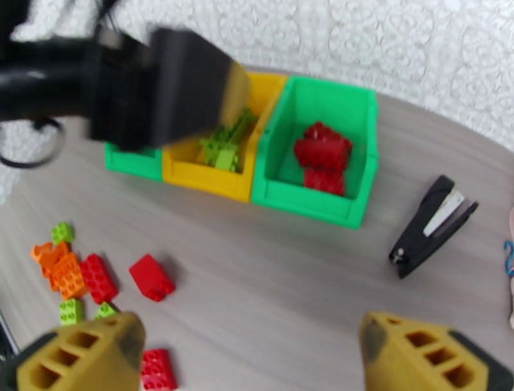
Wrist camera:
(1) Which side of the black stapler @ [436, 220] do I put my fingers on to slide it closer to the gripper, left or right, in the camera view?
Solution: right
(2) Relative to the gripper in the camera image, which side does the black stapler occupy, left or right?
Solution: right
